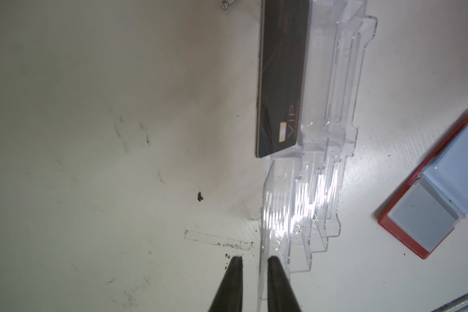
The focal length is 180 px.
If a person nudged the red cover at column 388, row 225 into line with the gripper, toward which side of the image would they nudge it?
left
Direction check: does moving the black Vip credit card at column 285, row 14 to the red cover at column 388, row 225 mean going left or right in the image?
right
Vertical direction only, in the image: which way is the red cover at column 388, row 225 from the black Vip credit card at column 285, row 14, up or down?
down
